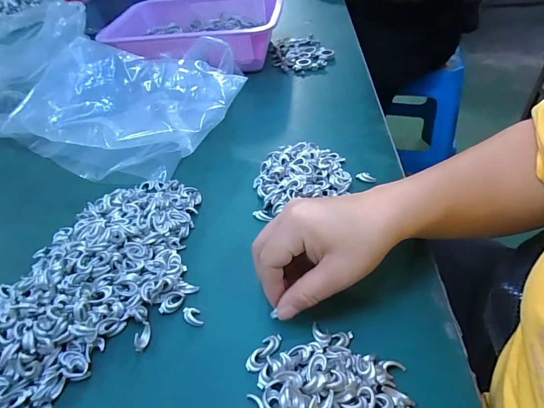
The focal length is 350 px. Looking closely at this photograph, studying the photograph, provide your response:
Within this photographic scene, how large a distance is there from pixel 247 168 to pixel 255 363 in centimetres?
23.1

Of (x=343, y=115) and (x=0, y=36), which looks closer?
(x=343, y=115)

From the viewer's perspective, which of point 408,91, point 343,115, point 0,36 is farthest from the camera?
point 408,91

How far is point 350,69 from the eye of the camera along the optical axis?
0.582 m

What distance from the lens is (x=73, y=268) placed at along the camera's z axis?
12.46 inches

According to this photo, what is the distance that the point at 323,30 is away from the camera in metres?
0.727

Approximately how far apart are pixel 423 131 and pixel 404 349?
151.6 centimetres

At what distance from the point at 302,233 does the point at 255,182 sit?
16.8 centimetres

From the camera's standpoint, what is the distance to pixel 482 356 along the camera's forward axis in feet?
1.246

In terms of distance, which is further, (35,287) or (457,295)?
(457,295)

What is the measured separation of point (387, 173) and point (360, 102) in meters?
0.162

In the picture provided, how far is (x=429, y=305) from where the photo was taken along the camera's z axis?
281mm

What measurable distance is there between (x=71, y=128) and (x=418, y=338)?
457mm

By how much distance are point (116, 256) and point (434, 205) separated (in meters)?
0.276

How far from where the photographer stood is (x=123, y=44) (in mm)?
547

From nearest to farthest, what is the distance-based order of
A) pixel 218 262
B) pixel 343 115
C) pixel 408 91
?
pixel 218 262, pixel 343 115, pixel 408 91

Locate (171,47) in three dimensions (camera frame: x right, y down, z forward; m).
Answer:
(-0.159, -0.250, 0.555)

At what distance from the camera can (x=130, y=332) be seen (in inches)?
11.37

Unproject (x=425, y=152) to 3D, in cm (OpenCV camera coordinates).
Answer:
(54.6, -18.4, 125.0)

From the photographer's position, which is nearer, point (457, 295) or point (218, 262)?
point (218, 262)

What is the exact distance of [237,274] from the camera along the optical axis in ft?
1.061

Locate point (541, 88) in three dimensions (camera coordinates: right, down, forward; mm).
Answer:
(1119, -482, 1452)

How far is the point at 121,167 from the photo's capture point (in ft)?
1.430
